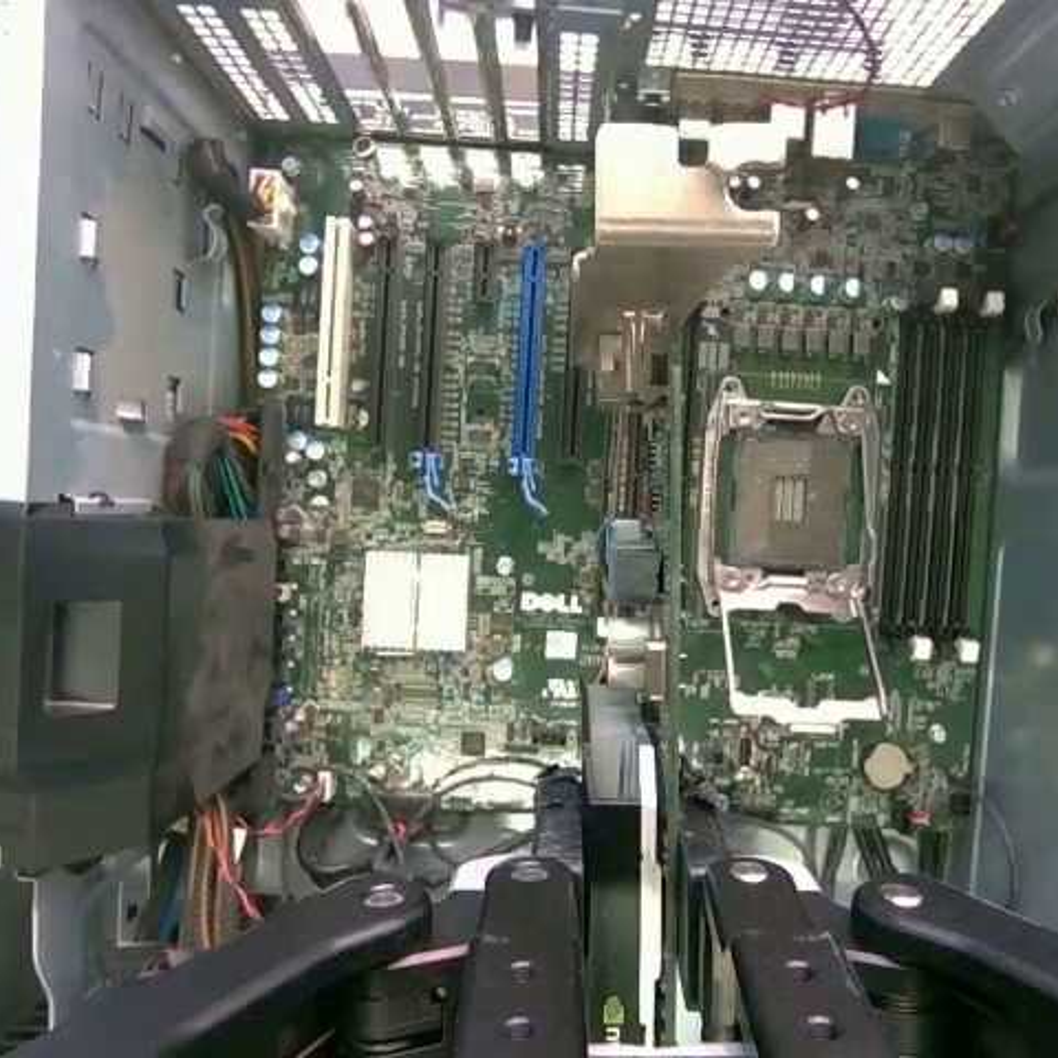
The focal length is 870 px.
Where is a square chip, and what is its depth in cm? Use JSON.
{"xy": [790, 474], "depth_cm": 37.5}
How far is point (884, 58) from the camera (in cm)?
31.6
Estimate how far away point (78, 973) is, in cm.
26.2
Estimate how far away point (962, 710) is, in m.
0.383
